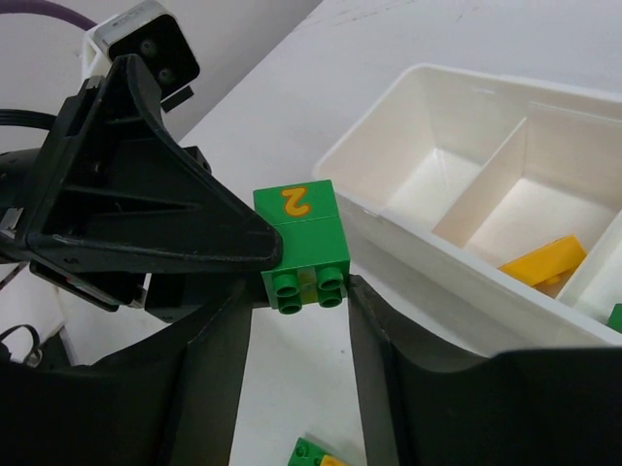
Pretend the robot grabs the yellow lego at (542, 266) and brings it to the small green square plastic brick at (307, 453). Does the gripper carry it left or right in the frame? -> left
To land on the yellow lego at (542, 266), should the small green square plastic brick at (307, 453) move up or down on screen? -> up
